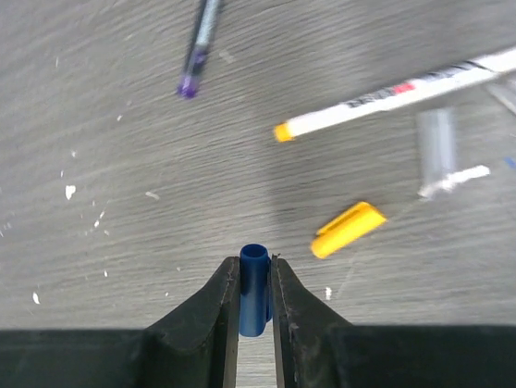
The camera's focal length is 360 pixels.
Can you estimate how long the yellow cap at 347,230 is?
42 mm.
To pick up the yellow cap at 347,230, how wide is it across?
Something like 15 mm.
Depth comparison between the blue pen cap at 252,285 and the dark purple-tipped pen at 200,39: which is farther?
That would be the dark purple-tipped pen.
